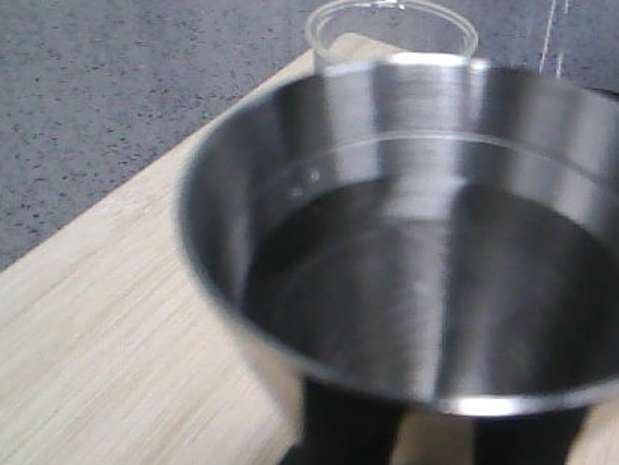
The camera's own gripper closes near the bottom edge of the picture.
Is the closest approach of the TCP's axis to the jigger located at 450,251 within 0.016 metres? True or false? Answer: False.
